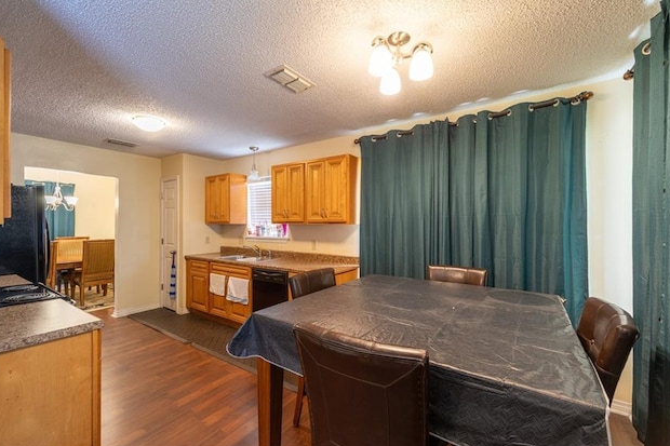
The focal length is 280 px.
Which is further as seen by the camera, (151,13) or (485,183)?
(485,183)

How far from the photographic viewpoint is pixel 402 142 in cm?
296

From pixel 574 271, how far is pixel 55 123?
5.15 metres

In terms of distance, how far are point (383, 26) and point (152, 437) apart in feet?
9.41

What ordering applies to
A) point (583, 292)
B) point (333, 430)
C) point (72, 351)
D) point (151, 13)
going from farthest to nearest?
point (583, 292) > point (151, 13) > point (72, 351) > point (333, 430)

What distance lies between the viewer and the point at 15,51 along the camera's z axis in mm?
1739

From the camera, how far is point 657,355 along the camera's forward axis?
1.40 m

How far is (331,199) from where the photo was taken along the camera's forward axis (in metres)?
3.29

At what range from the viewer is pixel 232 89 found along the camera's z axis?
224cm

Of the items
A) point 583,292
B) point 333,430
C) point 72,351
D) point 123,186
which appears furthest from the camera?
point 123,186

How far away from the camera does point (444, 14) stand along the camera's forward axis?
1.43m

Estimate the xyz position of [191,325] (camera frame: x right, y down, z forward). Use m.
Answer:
(-1.95, 1.40, 3.85)

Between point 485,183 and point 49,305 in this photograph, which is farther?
point 485,183

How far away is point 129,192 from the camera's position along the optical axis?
4.37 m

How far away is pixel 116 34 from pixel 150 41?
0.54ft

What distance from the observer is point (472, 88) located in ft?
7.31

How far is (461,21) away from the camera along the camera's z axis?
1.48m

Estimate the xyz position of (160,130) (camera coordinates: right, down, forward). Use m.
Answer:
(-1.99, -1.06, 3.21)

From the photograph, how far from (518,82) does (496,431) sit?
7.72 feet

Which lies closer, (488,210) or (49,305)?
(49,305)

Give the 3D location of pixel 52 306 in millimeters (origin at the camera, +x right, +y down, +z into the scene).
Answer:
(-1469, 431, 1473)

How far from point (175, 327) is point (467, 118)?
4.26 meters

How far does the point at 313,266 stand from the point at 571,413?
269 centimetres
